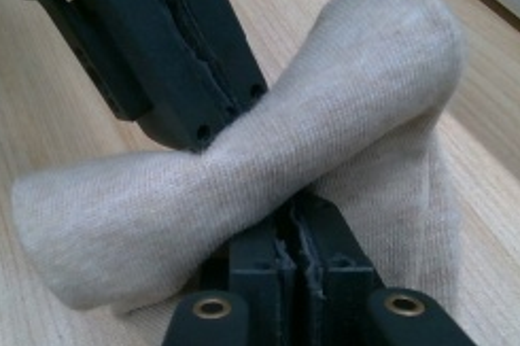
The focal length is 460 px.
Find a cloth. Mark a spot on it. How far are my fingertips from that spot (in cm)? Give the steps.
Where the fingertips would meet: at (275, 228), depth: about 11.2 cm
Cloth: at (126, 217), depth: about 7.4 cm
Forward = object depth - fingertip depth = 7.4 - 11.2 = -3.8 cm
Right of the fingertips: about -2.7 cm
Down from the fingertips: about -0.4 cm
Total distance = sqrt(forward^2 + right^2 + down^2) = sqrt((-3.8)^2 + (-2.7)^2 + (-0.4)^2) = 4.7 cm
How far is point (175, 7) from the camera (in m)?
0.078
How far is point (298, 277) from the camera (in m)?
0.068
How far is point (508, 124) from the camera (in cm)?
14.0
